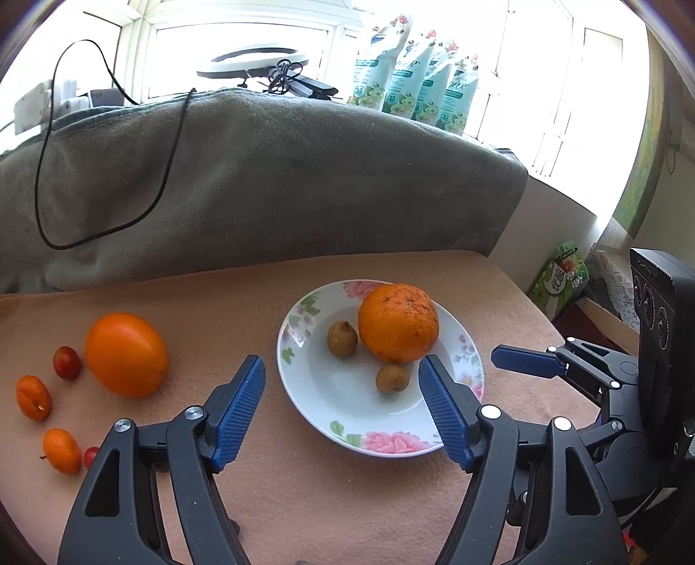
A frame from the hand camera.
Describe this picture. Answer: Black robot grippers with blue pads reach over a peach-coloured surface holding a floral plate and various fruits, with a grey cloth and bright windows behind.
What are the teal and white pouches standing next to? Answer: The window
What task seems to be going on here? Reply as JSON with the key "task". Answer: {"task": "sorting fruit onto a plate"}
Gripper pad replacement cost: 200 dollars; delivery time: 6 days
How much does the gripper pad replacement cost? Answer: The gripper pad replacement costs 200 dollars.
Depth to the peach cloth at [304, 491], please. Answer: 13.8 centimetres
